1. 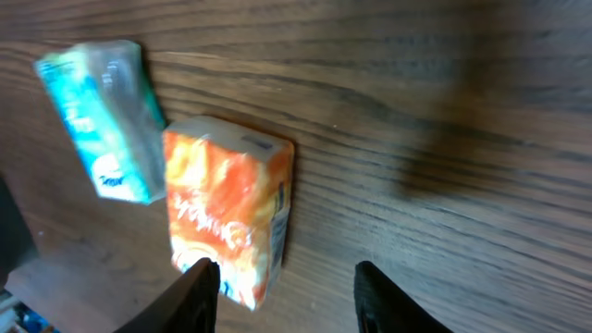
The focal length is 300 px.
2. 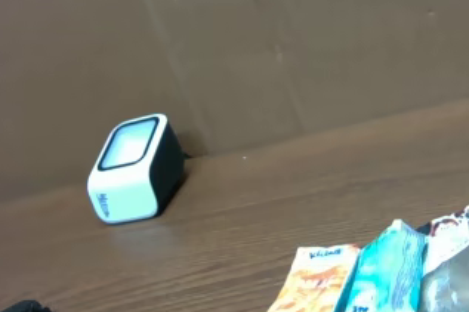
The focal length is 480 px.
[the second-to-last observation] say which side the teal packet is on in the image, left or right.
Left.
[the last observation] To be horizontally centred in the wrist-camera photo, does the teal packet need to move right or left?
Left.
